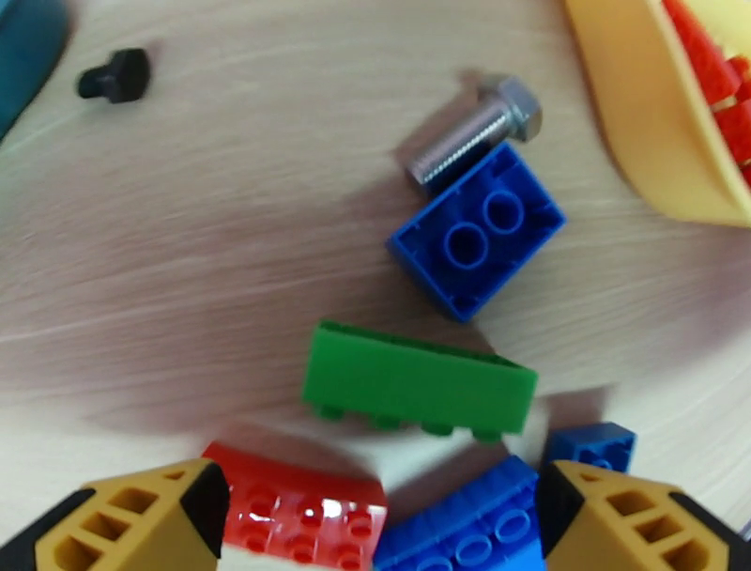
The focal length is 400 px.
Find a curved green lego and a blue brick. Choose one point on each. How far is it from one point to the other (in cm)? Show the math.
Curved green lego: at (392, 379), depth ≈ 9.9 cm
Blue brick: at (483, 228), depth ≈ 11.3 cm
Offset across the image ≈ 4.9 cm
Depth offset = 11.3 - 9.9 = 1.4 cm
Straight-line distance = √(offset across the image² + depth offset²) = √(4.9² + 1.4²) = 5.1 cm
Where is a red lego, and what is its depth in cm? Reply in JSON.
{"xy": [290, 512], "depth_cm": 10.9}
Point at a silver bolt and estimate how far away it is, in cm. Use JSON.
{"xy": [510, 112], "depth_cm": 11.3}
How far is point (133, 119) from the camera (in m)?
0.117
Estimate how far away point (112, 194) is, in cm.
11.8
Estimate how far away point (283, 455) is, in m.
0.127
